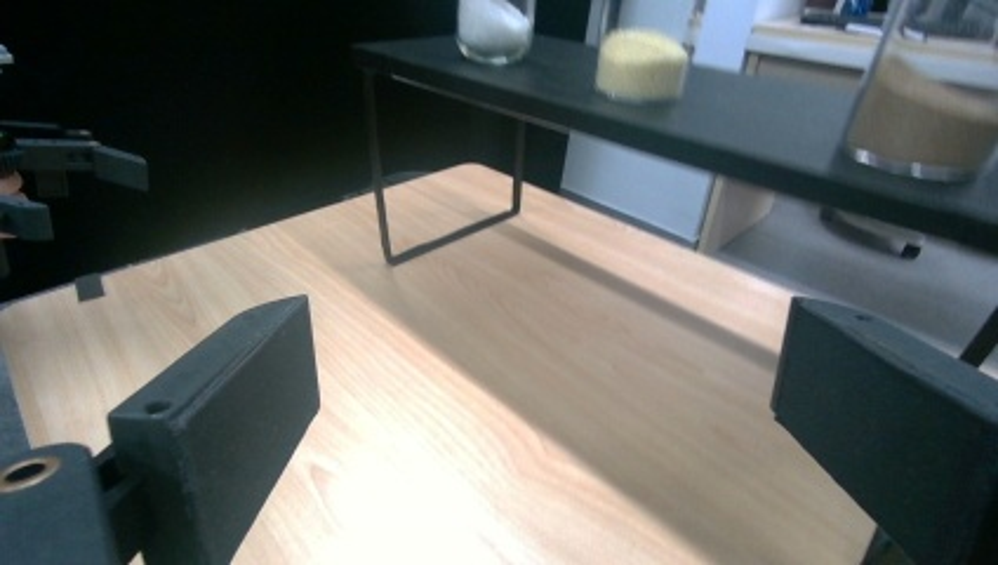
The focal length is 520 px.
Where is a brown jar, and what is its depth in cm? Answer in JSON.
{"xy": [930, 111], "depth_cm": 22.2}
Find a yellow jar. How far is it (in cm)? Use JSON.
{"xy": [641, 62], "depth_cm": 30.4}
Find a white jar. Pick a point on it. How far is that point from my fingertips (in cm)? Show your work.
Where the fingertips would meet: at (539, 313), depth ≈ 11.2 cm
White jar: at (495, 27), depth ≈ 39.1 cm
Ahead = object depth - fingertip depth = 39.1 - 11.2 = 27.9 cm
Right of the fingertips ≈ -1.1 cm
Down from the fingertips ≈ -20.3 cm
Straight-line distance = √(ahead² + right² + down²) = √(27.9² + (-1.1)² + (-20.3)²) = 34.5 cm
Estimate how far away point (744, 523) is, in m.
0.32
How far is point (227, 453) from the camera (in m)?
0.07
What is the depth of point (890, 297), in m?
1.66
